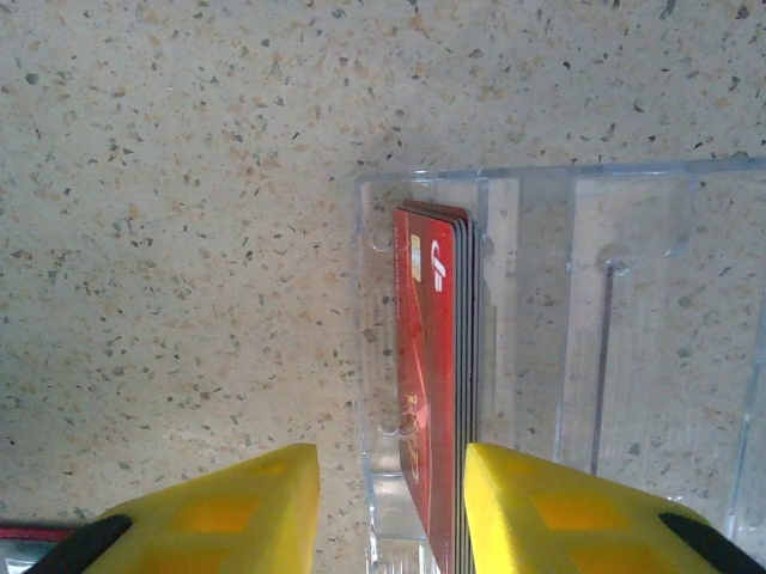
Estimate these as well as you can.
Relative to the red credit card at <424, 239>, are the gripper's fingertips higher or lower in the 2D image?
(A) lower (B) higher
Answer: A
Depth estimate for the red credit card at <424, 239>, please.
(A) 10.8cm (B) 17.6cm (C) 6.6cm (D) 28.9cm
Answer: A
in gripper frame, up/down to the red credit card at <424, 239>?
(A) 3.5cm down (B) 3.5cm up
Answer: B
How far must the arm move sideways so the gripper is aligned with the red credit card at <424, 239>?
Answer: 0.8cm to the right
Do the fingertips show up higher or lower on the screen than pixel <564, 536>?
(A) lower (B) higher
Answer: B
